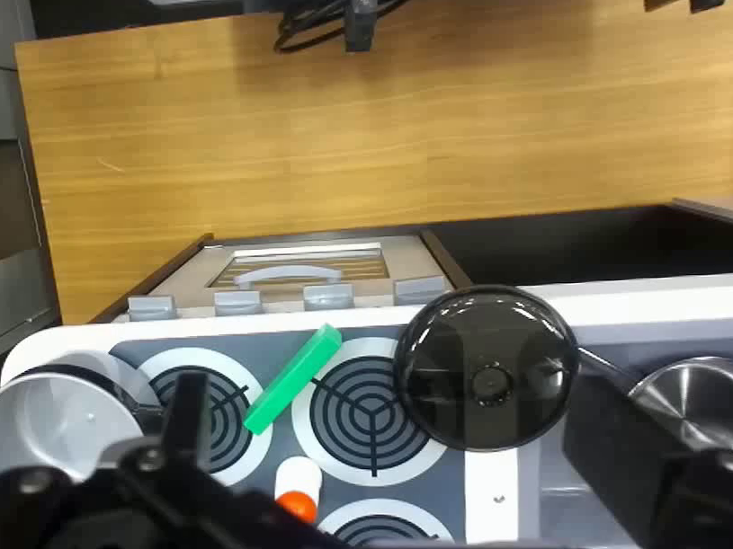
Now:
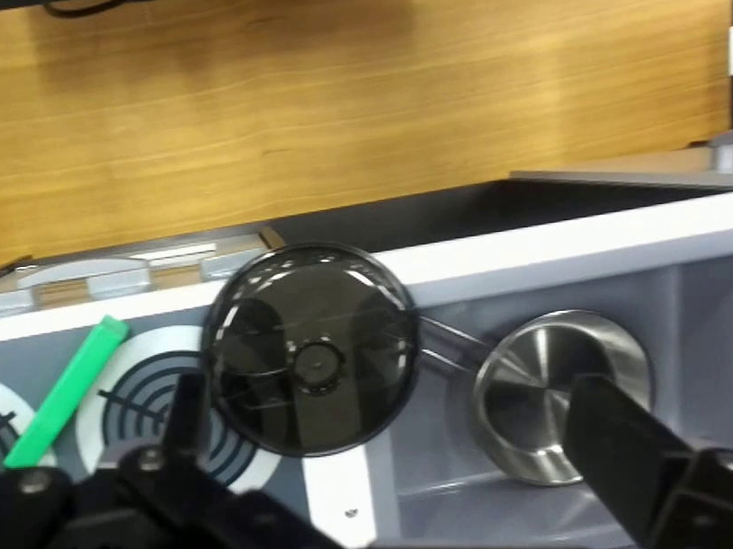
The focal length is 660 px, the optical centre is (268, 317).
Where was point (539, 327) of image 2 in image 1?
[684, 366]
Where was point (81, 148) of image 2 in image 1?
[265, 144]
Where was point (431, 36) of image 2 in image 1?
[608, 57]
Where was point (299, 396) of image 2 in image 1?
[470, 403]
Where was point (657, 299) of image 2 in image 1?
out of view
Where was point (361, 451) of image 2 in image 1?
[514, 452]
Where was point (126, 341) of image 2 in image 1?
[338, 345]
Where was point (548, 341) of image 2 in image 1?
[691, 380]
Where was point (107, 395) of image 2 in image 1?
[317, 383]
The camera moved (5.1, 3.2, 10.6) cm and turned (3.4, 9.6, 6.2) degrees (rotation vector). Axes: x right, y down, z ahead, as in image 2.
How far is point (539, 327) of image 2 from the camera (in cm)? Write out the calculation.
Same point in image 1: (684, 366)
Lens distortion: small
Corrected for the turn = (684, 366) rotated by (-3.4, -9.6, -6.2) degrees = (549, 364)
Disparity in y = 364 − 327 = 37 px
Pixels from centre = 364 − 317 = 47 px
Depth = (focal length × move down − pixels from centre × move ahead) ÷ disparity = (660 × 3.2 − 47 × 10.6) ÷ 37 = (2112 − 498.2) ÷ 37 = 1613.8 ÷ 37 = 43.6 cm
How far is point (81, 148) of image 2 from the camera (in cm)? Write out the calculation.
Same point in image 1: (265, 144)
Lens distortion: small
Corrected for the turn = (265, 144) rotated by (-3.4, -9.6, -6.2) degrees = (137, 190)
Disparity in x = 137 − 81 = 56 px
Pixels from centre = 137 − 268 = -131 px
Depth = (focal length × move right − pixels from centre × move ahead) ÷ disparity = (660 × 5.1 − (-131) × 10.6) ÷ 56 = (3366 − (-1388.6)) ÷ 56 = 4754.6 ÷ 56 = 84.9 cm
